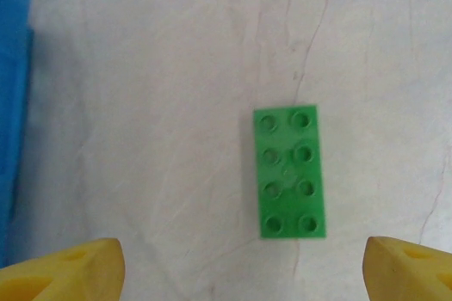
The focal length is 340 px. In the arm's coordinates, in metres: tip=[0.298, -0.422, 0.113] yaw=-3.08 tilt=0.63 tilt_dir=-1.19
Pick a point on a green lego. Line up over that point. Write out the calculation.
Green lego: pixel (289, 172)
Where the gripper would land: (273, 222)
Gap right in the picture ≈ 0.008 m
Gap up in the picture ≈ 0.023 m
Picture right, in the arm's axes = (cos(yaw), sin(yaw)) = (cos(-3.08), sin(-3.08)) = (-0.998, -0.062)
Picture up, in the arm's axes = (-sin(yaw), cos(yaw)) = (0.062, -0.998)
Move = gap right × picture right + gap up × picture up = 0.008 × (-0.998, -0.062) + 0.023 × (0.062, -0.998) = (-0.007, -0.023) m
New position = tip + move = (0.298, -0.422) + (-0.007, -0.023) = (0.291, -0.445) m
Distance to move = √((-0.007)² + (-0.023)²) = 0.024 m
Lined up before moving (within 0.02 m)? 0.024 ≥ 0.02, so no
